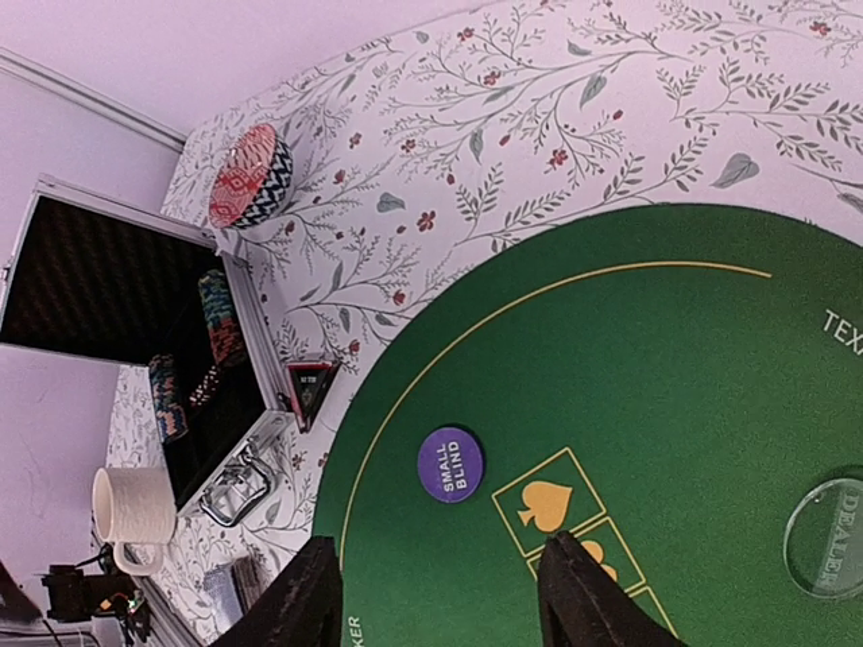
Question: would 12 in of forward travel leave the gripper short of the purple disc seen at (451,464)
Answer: no

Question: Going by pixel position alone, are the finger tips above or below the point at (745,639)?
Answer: above

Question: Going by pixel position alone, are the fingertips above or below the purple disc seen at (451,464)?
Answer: below

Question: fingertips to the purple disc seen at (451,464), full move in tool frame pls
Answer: 0.4 in right / 4.2 in down / 5.8 in forward

